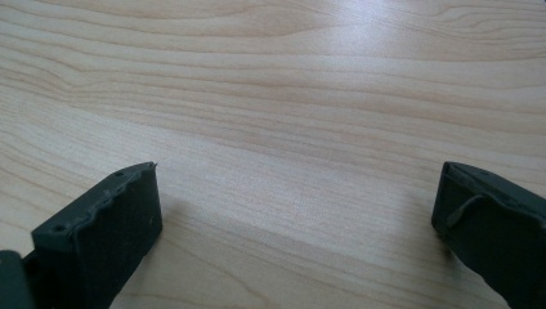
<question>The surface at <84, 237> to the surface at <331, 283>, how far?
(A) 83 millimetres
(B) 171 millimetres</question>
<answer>A</answer>
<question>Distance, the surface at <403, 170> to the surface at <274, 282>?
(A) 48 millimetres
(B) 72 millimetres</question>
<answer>B</answer>
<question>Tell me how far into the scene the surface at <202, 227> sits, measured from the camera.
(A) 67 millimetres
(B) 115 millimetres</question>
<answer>B</answer>
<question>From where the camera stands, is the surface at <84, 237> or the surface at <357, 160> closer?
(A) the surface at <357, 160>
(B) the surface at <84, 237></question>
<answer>B</answer>
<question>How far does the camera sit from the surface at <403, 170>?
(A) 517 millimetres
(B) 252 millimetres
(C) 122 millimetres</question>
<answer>C</answer>
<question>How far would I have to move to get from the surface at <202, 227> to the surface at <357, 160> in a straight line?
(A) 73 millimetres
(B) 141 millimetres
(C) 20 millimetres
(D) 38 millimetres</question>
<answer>A</answer>
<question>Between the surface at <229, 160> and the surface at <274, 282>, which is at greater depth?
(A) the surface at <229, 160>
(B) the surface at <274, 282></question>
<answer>A</answer>
